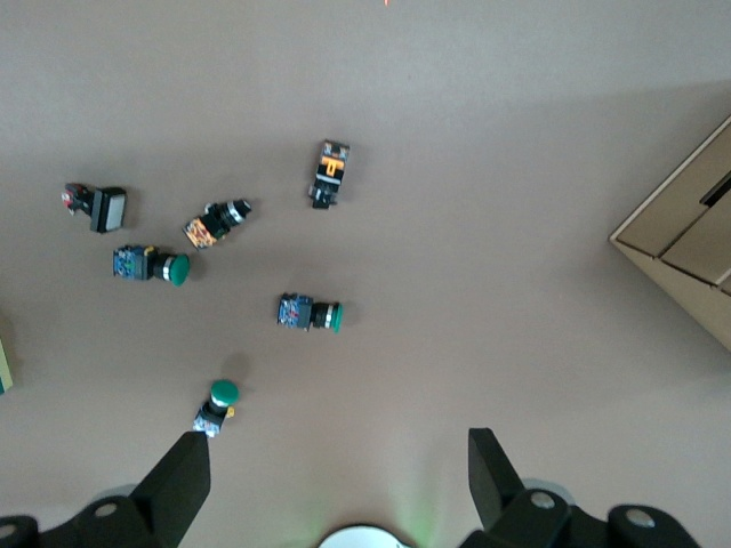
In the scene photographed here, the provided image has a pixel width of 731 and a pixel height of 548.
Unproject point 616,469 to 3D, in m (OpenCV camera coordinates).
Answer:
(0.393, 0.307, 0.693)

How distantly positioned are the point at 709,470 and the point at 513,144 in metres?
0.630

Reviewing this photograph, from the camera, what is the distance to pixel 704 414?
663 millimetres

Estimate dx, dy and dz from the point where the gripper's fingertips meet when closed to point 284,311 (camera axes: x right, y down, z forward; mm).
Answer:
(-92, -16, 381)

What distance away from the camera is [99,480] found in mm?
660

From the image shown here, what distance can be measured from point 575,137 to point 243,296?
0.445 meters

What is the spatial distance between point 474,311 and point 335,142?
0.281m

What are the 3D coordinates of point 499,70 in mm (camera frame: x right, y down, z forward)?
(145, -226, 483)

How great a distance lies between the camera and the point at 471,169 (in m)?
0.520

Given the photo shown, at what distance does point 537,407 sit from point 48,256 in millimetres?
683

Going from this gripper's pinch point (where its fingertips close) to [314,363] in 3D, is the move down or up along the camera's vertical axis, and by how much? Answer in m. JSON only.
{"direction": "down", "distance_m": 0.060}

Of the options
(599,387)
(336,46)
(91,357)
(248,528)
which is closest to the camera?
(336,46)

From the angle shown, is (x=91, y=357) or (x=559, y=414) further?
(x=559, y=414)

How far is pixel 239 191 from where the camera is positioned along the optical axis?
1.699 feet

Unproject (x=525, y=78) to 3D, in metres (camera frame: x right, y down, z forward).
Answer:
(0.175, -0.219, 0.487)

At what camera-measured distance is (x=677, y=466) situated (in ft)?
2.285

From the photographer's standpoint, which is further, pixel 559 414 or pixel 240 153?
pixel 559 414

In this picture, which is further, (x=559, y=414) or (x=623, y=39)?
(x=559, y=414)

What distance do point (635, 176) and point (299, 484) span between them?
63.4cm

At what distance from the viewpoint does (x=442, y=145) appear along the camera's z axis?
0.509 metres

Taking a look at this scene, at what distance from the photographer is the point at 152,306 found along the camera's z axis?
56.5 cm

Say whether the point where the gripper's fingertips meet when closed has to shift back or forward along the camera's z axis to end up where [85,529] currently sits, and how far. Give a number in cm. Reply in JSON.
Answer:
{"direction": "back", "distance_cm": 6.7}

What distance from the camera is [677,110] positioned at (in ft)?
1.656

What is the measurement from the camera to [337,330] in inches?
21.94

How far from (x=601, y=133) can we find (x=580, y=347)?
0.939ft

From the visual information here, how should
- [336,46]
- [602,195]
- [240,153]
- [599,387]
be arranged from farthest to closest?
[599,387] > [602,195] > [240,153] > [336,46]

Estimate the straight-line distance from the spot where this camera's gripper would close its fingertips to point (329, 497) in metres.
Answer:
0.600
